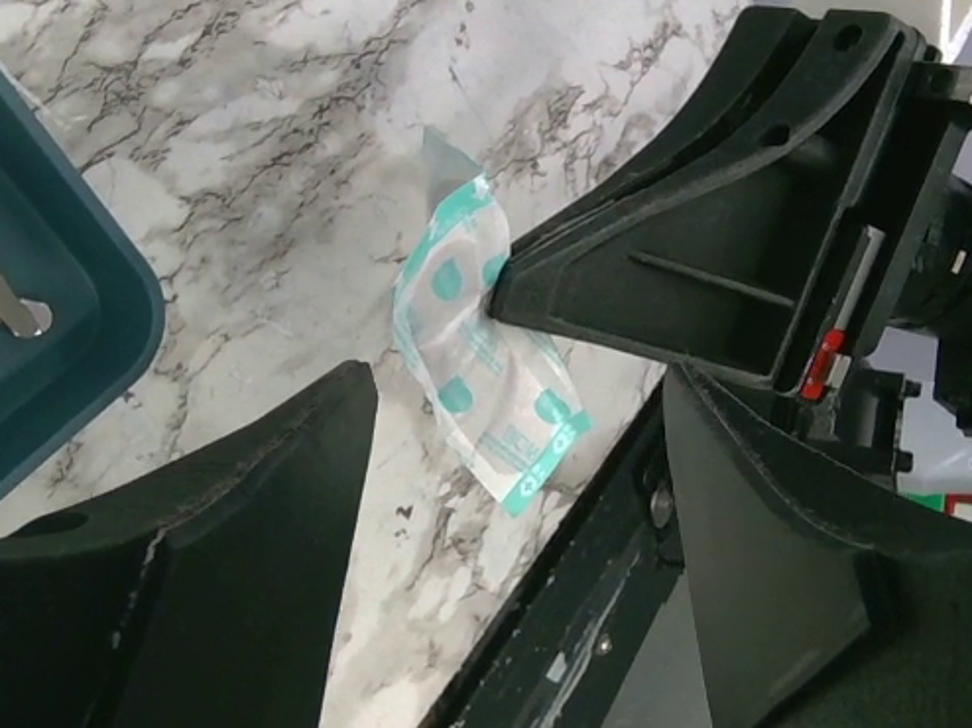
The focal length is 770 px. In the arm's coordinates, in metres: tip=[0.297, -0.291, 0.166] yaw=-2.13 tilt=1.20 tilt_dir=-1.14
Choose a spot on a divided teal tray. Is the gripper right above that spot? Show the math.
Divided teal tray: at (2, 398)
Going straight down, the gripper lands at: (413, 370)
Offset right in the picture ≈ -0.034 m
Offset up in the picture ≈ -0.012 m
Picture right, in the arm's axes = (cos(yaw), sin(yaw)) = (cos(-2.13), sin(-2.13)) = (-0.531, -0.848)
Picture up, in the arm's axes = (-sin(yaw), cos(yaw)) = (0.848, -0.531)
Move = offset right * picture right + offset up * picture up = -0.034 * (-0.531, -0.848) + (-0.012) * (0.848, -0.531) = (0.008, 0.035) m
Goal = tip + move = (0.297, -0.291) + (0.008, 0.035) = (0.305, -0.256) m
Length of the move = sqrt(0.008^2 + 0.035^2) = 0.036 m
Lined up (within 0.02 m)? 0.036 >= 0.02, so no
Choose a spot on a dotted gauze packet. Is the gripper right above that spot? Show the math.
Dotted gauze packet: at (496, 380)
Going straight down, the gripper lands at: (413, 370)
Offset right in the picture ≈ 0.024 m
Offset up in the picture ≈ -0.004 m
Picture right, in the arm's axes = (cos(yaw), sin(yaw)) = (cos(-2.13), sin(-2.13)) = (-0.531, -0.848)
Picture up, in the arm's axes = (-sin(yaw), cos(yaw)) = (0.848, -0.531)
Move = offset right * picture right + offset up * picture up = 0.024 * (-0.531, -0.848) + (-0.004) * (0.848, -0.531) = (-0.016, -0.018) m
Goal = tip + move = (0.297, -0.291) + (-0.016, -0.018) = (0.281, -0.309) m
Length of the move = sqrt((-0.016)^2 + (-0.018)^2) = 0.024 m
Lined up (within 0.02 m)? 0.024 >= 0.02, so no
